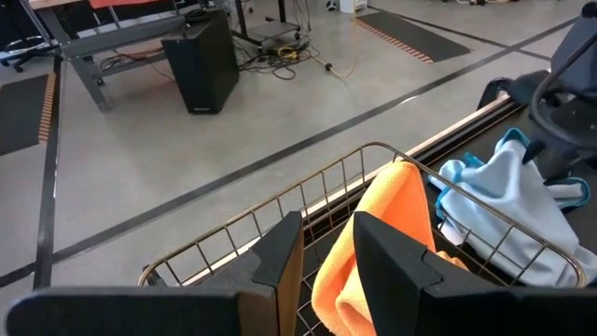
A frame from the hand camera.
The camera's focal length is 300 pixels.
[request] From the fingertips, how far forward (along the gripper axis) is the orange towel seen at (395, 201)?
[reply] That'd be 17.6cm.
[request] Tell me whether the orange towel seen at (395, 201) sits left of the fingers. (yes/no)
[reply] No
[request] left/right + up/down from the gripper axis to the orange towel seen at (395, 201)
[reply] It's 8.3cm right and 7.5cm down in the gripper's frame.
